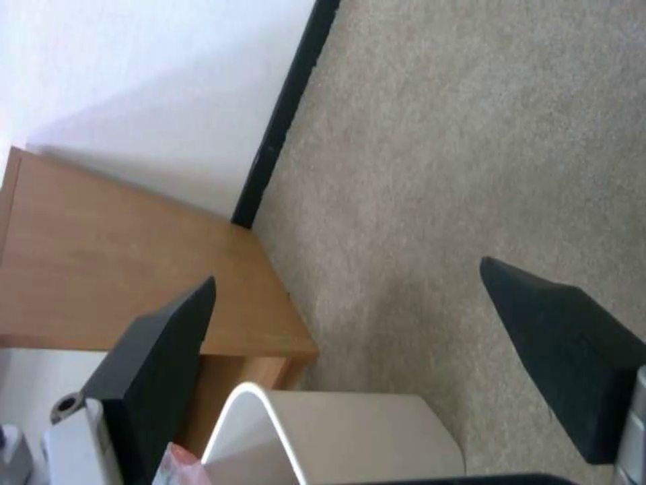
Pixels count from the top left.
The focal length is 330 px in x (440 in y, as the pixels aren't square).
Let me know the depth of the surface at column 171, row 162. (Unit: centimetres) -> around 65.0 cm
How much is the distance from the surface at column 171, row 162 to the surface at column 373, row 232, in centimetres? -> around 41.2 cm
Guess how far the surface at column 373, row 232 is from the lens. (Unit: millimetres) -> around 570 mm
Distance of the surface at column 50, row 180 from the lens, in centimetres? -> around 48.4 cm
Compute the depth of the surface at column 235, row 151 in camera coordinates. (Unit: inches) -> around 28.5 in
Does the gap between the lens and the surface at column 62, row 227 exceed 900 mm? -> no
